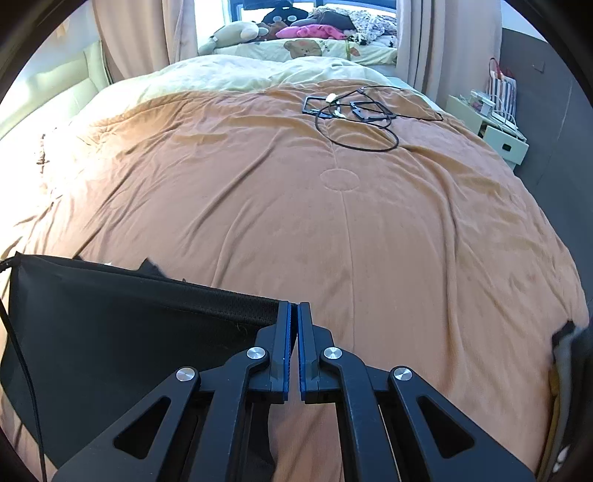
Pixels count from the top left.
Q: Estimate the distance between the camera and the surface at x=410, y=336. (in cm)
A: 16.6 cm
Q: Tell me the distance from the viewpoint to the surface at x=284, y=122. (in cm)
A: 40.8 cm
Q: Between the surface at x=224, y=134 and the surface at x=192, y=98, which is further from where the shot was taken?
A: The surface at x=192, y=98
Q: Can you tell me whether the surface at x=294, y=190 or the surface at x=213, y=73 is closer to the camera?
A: The surface at x=294, y=190
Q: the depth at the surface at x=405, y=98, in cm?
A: 46.1 cm
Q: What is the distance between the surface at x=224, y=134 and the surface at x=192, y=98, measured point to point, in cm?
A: 27.2 cm
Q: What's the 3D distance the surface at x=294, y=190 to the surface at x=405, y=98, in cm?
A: 45.8 cm
